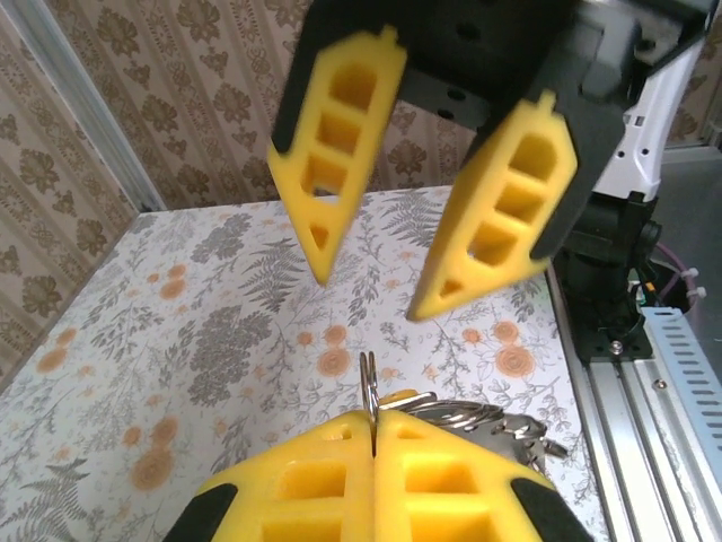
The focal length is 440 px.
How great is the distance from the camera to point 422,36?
0.126m

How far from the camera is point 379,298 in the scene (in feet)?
1.888

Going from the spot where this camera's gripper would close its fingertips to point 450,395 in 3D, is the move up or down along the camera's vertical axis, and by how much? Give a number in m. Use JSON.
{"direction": "down", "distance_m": 0.095}

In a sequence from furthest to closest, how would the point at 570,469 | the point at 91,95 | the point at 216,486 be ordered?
1. the point at 91,95
2. the point at 570,469
3. the point at 216,486

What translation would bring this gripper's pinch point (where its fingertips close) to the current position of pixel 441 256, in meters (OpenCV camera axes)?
(0.018, -0.038, 0.022)

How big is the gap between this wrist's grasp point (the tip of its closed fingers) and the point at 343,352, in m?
0.435

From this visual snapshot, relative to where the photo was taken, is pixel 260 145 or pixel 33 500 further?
pixel 260 145

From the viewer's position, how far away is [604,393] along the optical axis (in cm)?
43.0

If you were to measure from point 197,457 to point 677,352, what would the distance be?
50.8 centimetres

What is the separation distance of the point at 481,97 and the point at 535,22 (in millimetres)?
35

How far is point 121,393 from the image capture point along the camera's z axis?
0.539m

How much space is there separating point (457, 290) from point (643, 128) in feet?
1.170

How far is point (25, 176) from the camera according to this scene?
66.6 centimetres

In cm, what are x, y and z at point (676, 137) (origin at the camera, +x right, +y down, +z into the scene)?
(49.6, -21.4, 69.2)

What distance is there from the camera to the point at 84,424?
0.516 meters

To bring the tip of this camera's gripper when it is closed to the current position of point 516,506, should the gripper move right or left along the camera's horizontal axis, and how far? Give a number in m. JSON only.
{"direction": "right", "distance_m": 0.018}

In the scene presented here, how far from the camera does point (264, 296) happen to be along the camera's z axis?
61.9 cm

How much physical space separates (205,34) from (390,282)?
1.563 feet

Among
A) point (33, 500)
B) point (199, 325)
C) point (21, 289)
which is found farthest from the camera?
point (21, 289)

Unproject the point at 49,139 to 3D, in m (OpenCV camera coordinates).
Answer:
(-0.514, -0.215, 0.707)

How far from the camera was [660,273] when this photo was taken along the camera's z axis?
52.0 cm

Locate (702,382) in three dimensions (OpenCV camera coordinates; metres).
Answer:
(0.326, 0.107, 0.420)

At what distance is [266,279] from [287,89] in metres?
0.555

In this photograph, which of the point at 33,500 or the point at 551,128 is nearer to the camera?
the point at 551,128

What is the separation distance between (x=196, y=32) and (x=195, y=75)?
2.70 inches

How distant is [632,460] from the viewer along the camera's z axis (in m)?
0.383

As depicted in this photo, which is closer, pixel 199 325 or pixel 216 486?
pixel 216 486
